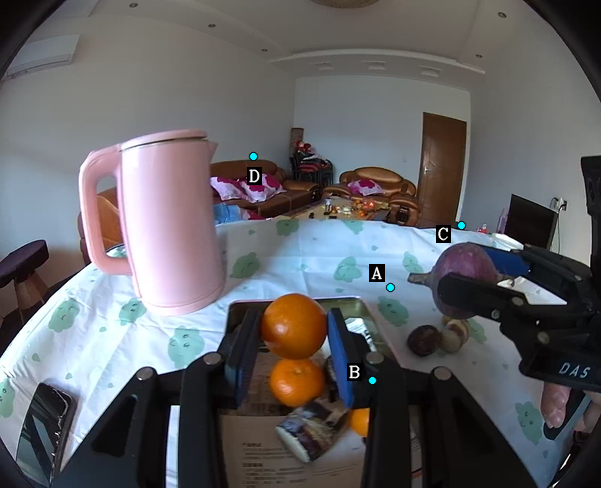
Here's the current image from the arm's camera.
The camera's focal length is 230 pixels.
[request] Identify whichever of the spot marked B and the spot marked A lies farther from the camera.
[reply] the spot marked A
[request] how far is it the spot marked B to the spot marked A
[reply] 31.0 cm
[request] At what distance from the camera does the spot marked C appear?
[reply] 342.7 cm
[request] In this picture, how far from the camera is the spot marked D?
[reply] 345.4 cm
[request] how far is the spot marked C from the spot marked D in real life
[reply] 394.1 cm
